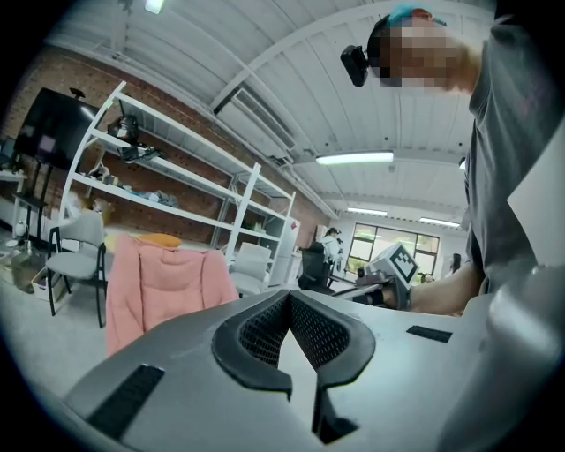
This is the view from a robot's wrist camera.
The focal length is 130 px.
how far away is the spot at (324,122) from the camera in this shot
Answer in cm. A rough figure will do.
174
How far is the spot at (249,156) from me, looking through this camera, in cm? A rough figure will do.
248
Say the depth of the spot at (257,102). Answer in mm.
1440
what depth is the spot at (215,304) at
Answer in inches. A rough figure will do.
26
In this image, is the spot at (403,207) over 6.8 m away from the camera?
no
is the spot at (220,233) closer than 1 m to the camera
no
